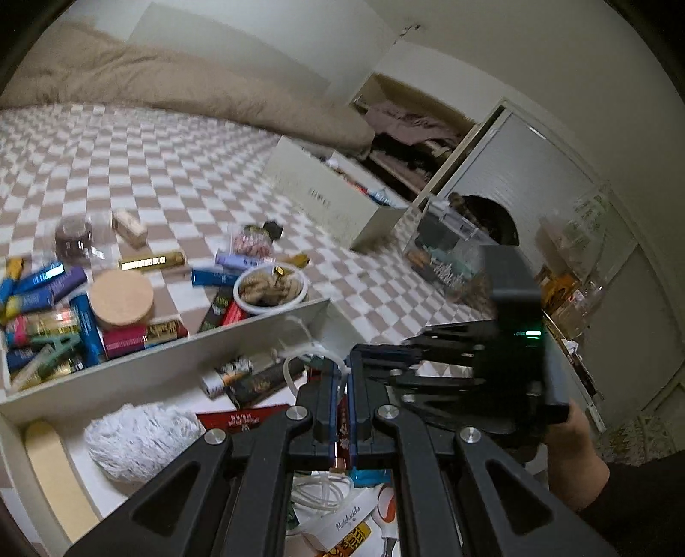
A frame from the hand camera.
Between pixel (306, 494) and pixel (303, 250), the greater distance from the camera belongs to pixel (303, 250).
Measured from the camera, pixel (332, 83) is 122 centimetres away.
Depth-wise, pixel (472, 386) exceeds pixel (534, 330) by 5 centimetres.
